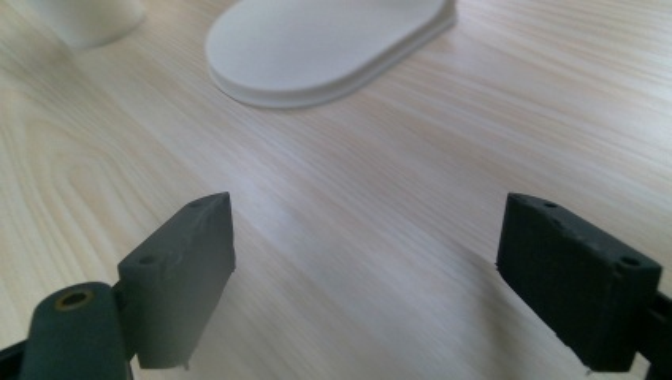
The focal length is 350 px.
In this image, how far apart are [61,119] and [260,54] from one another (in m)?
0.110

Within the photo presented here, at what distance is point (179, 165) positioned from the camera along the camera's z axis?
153 mm

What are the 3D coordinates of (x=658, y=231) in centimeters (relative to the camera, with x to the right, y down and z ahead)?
(10.7, 1.4, 11.3)

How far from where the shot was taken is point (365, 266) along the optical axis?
0.386ft

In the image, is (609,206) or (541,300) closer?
(541,300)

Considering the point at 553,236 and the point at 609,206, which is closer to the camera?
the point at 553,236

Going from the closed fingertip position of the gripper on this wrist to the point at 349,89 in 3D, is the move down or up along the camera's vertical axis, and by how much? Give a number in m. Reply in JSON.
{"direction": "up", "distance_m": 0.054}

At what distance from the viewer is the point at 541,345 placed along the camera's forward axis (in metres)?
0.099

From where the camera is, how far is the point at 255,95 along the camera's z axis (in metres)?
0.162

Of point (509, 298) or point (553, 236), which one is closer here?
point (553, 236)

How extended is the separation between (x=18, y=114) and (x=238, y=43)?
12.5 centimetres

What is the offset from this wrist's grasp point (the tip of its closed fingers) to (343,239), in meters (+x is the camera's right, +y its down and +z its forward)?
(-0.006, 0.012, 0.012)

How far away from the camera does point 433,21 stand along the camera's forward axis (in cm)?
17.4

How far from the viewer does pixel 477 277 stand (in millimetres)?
112

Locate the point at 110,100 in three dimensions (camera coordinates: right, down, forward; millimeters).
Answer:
(-121, -48, 184)

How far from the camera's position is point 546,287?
0.077 meters

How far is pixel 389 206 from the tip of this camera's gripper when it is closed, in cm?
2.1

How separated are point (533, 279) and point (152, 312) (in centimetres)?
8.2

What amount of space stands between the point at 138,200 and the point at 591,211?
17.4 centimetres

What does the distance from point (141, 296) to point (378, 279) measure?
0.241ft

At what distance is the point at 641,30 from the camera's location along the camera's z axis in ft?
0.553

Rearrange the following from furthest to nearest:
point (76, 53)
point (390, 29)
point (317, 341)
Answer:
point (76, 53)
point (390, 29)
point (317, 341)

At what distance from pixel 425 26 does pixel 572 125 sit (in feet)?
0.272

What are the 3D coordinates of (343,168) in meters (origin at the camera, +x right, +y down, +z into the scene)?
(0.003, -0.009, 0.142)

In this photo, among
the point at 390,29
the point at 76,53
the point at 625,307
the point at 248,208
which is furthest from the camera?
the point at 76,53

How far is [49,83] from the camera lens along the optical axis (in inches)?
7.84

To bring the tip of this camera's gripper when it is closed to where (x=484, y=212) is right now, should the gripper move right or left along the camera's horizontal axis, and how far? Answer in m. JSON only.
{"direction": "right", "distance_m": 0.045}
